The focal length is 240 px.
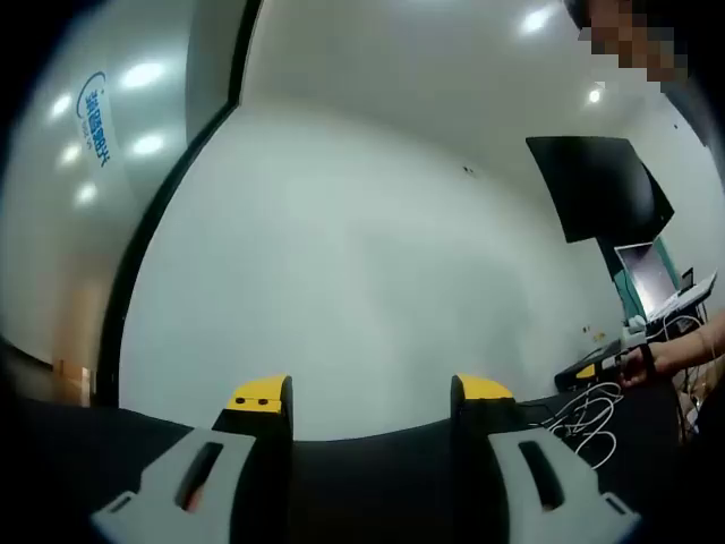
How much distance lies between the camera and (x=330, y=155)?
3.496 feet

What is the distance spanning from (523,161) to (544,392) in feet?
6.025

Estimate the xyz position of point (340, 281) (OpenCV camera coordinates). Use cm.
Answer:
(-8.9, 2.9, 76.5)

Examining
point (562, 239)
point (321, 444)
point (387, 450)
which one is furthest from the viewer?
point (562, 239)

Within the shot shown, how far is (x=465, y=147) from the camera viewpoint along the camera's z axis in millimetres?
1619

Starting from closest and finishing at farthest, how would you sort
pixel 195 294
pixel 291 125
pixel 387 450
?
1. pixel 387 450
2. pixel 195 294
3. pixel 291 125

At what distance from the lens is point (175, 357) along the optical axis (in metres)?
0.451

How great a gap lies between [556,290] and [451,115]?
153.2 cm

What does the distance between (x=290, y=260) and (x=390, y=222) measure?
455 mm

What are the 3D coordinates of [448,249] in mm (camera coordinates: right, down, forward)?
(364, -103, 1052)

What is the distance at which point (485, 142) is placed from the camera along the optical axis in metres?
1.547

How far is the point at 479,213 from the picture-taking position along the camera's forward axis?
4.450ft

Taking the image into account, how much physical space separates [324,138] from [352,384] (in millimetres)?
1163

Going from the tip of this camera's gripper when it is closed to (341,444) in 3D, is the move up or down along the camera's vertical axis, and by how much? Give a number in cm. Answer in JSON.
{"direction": "down", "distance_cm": 35.7}

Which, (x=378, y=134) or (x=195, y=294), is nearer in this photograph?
(x=195, y=294)

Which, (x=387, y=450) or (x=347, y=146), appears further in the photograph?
(x=347, y=146)

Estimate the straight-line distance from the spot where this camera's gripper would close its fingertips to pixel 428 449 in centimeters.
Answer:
39.3

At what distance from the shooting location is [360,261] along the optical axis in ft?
2.738

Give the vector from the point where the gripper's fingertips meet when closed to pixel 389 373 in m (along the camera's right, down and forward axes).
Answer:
(0.065, 0.255, 0.555)

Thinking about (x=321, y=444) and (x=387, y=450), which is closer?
(x=387, y=450)

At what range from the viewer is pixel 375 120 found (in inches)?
57.33

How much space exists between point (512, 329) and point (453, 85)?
1.549m

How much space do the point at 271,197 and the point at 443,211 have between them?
0.845 m

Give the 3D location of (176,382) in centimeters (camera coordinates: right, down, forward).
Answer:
(-49.9, 28.6, 42.2)

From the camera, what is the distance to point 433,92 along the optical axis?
1.237 meters

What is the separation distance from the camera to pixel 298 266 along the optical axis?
2.399 ft

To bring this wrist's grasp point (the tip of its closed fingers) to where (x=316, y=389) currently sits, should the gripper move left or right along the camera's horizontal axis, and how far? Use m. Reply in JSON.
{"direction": "left", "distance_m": 0.135}
